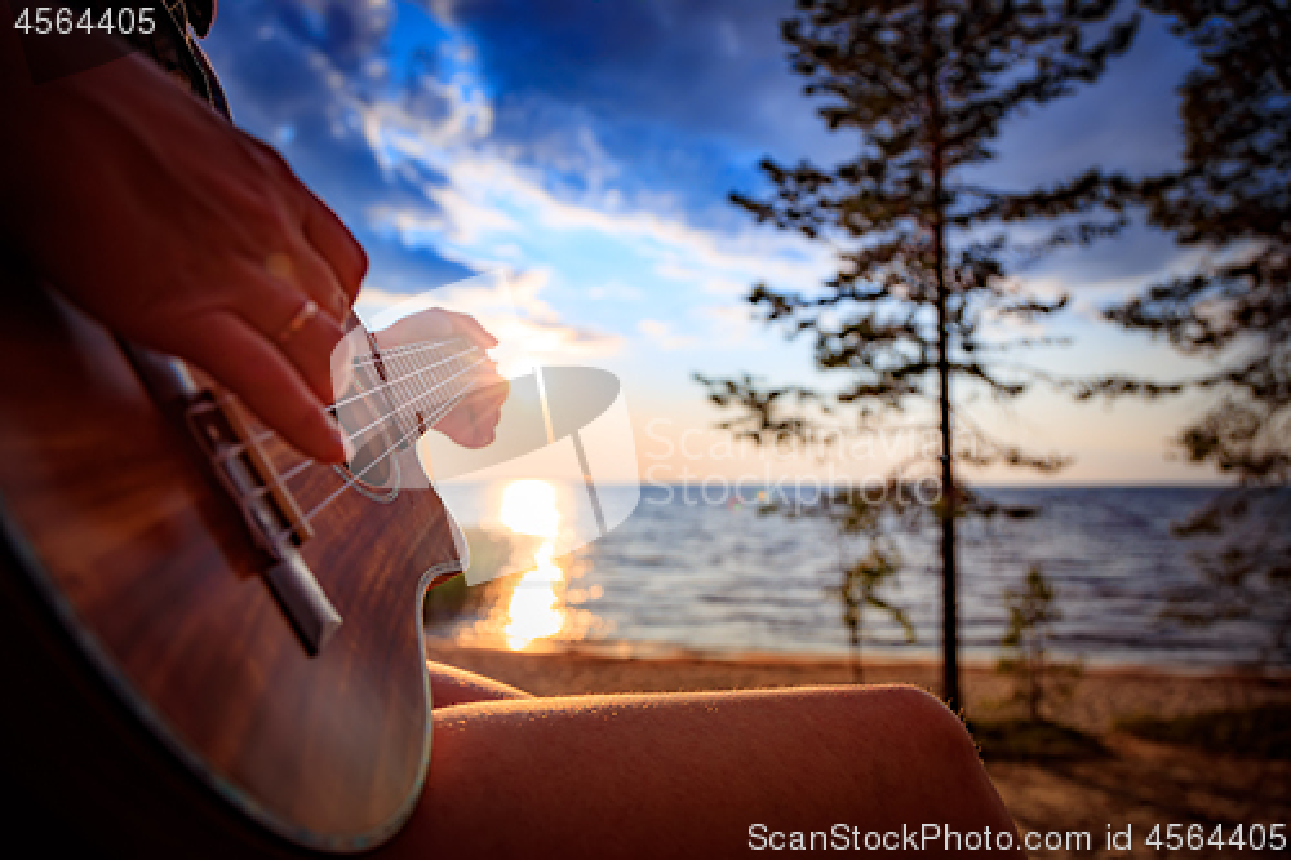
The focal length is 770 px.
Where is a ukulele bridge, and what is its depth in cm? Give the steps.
Position in the image: (264, 512)
Edges: (205, 391), (326, 641)
Apparent span = sqrt((326 - 205)^2 + (641 - 391)^2) = 278 px
Actual span ≈ 8.5 cm
Distance from the camera = focal length * actual span / apparent span = 770 * 8.5 / 278 = 23.5 cm
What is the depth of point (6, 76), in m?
0.18
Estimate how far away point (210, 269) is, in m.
0.19
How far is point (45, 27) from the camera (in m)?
0.18
